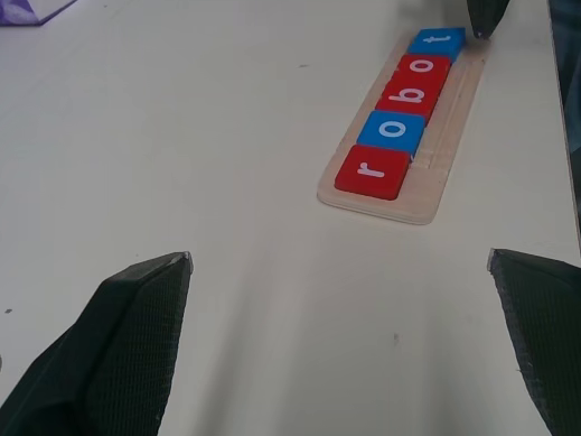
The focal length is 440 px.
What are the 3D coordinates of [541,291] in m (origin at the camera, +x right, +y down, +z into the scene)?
(0.048, 0.014, 0.082)

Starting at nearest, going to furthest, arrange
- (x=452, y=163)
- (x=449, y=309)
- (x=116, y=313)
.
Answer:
(x=116, y=313) → (x=449, y=309) → (x=452, y=163)

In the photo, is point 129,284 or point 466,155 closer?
point 129,284

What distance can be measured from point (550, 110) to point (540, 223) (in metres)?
0.080

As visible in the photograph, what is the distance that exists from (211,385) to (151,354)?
93 mm

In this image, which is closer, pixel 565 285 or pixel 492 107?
pixel 565 285

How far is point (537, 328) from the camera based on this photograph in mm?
82

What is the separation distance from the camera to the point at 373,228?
0.649 ft

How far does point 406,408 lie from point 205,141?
0.177m

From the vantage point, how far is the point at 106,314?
71mm

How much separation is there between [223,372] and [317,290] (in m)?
0.049

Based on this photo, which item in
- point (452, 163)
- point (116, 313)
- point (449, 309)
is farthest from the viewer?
point (452, 163)

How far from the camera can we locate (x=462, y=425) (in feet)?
0.458

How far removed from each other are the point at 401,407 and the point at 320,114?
0.166m

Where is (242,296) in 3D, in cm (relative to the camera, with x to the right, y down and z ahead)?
(-2.0, 3.3, 18.6)

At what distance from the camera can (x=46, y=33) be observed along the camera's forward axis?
16.05 inches

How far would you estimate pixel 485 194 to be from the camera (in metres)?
0.199

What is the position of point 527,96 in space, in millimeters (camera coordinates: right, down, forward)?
(130, -66, 237)

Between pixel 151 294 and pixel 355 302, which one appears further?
pixel 355 302

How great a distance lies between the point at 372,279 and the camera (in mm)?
180

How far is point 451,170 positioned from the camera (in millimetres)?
212

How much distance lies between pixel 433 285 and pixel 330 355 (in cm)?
5.0

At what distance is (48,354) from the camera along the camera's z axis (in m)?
0.066
